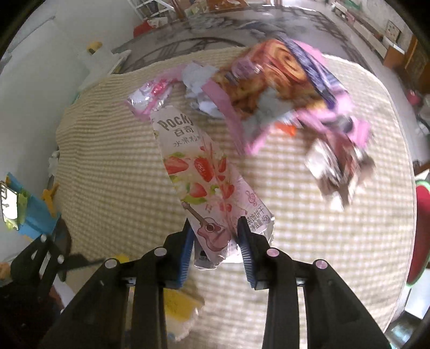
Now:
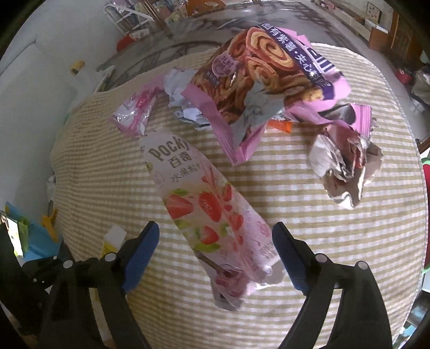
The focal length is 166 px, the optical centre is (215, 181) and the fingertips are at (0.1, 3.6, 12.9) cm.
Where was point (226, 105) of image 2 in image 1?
[241, 104]
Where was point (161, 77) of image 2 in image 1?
[180, 68]
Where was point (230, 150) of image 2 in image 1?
[240, 145]
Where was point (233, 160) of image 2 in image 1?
[241, 154]
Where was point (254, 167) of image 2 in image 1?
[258, 162]
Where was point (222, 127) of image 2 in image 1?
[235, 124]
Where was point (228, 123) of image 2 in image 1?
[241, 121]
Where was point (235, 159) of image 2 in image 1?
[243, 153]
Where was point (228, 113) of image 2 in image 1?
[242, 112]
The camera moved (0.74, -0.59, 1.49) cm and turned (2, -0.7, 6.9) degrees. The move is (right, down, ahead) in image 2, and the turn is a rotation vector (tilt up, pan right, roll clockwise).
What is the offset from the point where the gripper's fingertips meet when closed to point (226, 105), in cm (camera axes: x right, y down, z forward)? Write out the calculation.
Match in image 1: (241, 104)
Lens distortion: small
Without the rotation = (241, 104) rotated by (-2, 0.7, -6.9) degrees = (234, 108)
Parallax in x = 234 - 226 = 8 px, too small to triangulate
Depth by eye ≈ 11.7 cm
Right of the camera ≈ 0.9 cm
Down from the camera ≈ -5.8 cm
Offset = (right, down, depth) - fingertips = (0.9, -5.8, 11.7) - (0.1, 3.6, 12.9) = (0.8, -9.4, -1.2) cm
Between the fingers? no
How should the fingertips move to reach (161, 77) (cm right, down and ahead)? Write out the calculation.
Match in image 1: (180, 68)
Lens distortion: too large to triangulate
Depth by eye ≈ 19.3 cm
Right of the camera ≈ -7.7 cm
Down from the camera ≈ -14.9 cm
Offset = (right, down, depth) - fingertips = (-7.7, -14.9, 19.3) - (0.1, 3.6, 12.9) = (-7.8, -18.5, 6.4) cm
Between the fingers? no
